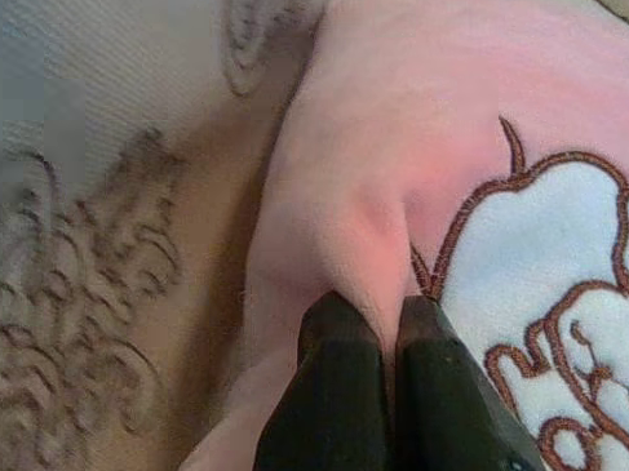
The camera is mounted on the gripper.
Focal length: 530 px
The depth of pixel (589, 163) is 4.8 inches.
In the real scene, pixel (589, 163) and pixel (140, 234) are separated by 5.0 inches, point to point.
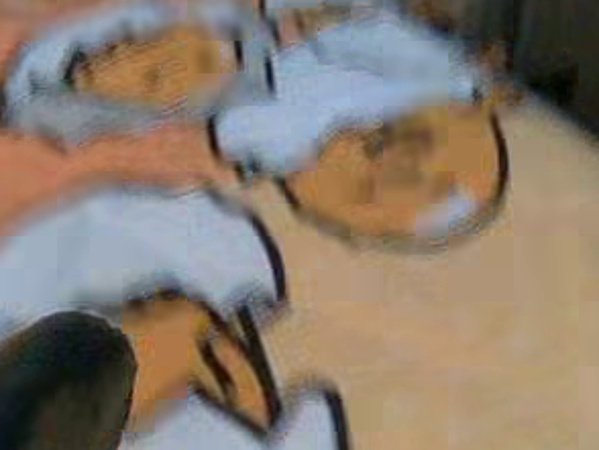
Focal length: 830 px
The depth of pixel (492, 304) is 13.1 inches.
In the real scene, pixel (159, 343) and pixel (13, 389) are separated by 9.4 inches, point to point.
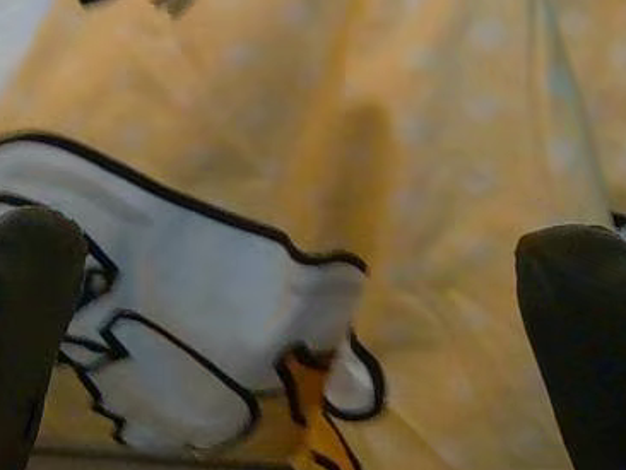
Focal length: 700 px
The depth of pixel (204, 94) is 11.1 inches.
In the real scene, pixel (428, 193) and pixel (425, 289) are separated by 1.4 inches, point to point.
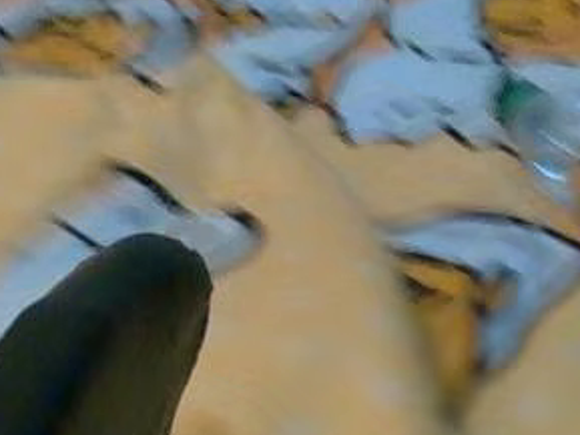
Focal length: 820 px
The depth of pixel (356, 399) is 9.1 inches.
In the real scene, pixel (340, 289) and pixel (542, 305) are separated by 4.0 inches, point to point.
